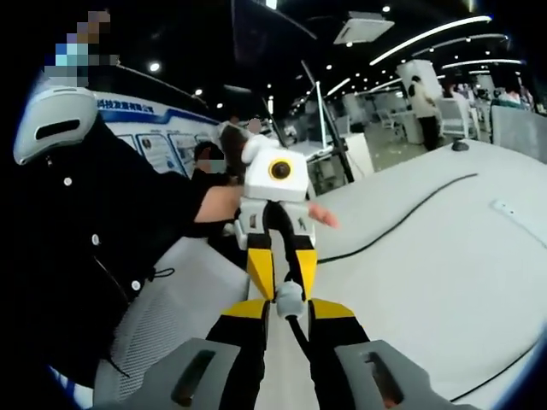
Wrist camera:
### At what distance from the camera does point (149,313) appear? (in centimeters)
Somewhere near 20.0 cm.

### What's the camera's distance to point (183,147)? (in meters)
It's about 2.364 m away.

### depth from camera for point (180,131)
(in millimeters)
Estimated at 2354 mm.

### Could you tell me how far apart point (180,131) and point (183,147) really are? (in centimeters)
Best guess: 30.9 cm.

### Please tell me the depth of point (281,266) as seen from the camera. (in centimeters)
Depth: 38.6 cm.

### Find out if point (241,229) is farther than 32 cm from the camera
no

